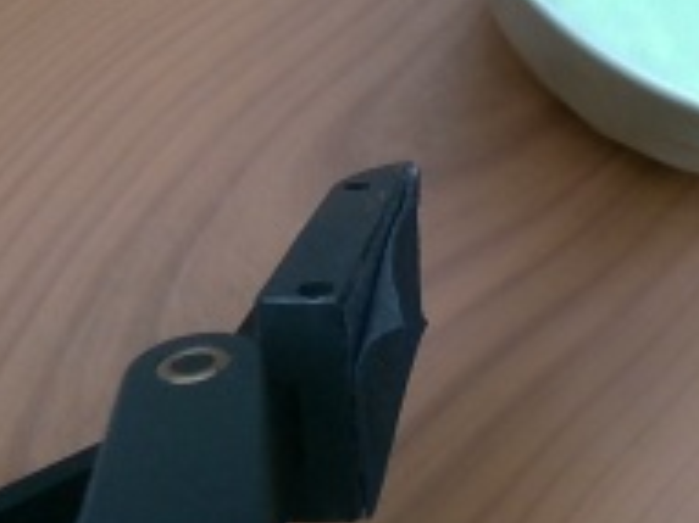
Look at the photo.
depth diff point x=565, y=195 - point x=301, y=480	0.083 m
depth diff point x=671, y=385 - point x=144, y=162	-0.024 m
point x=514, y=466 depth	0.153 m
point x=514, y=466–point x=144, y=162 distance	0.098 m
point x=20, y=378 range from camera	0.168 m
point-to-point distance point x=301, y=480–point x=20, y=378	0.103 m
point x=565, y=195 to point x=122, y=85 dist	0.098 m
